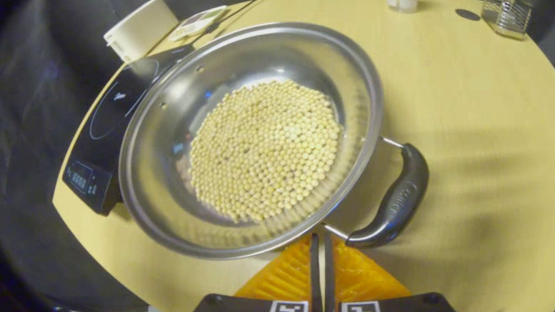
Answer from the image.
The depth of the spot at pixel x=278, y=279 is 3.7 inches.
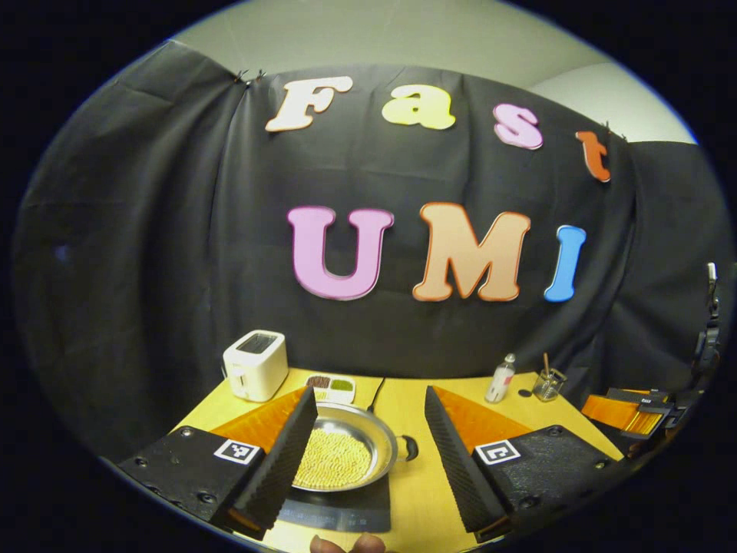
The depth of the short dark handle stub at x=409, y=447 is 15.4 inches.
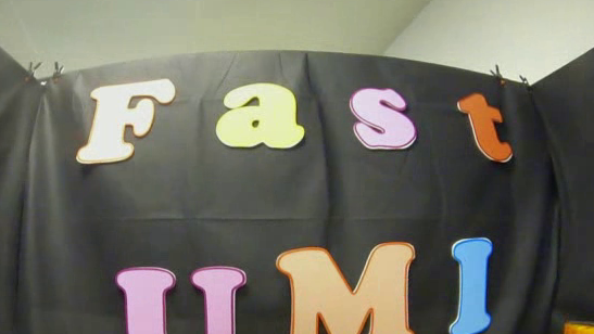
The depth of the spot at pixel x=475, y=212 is 34.6 inches.
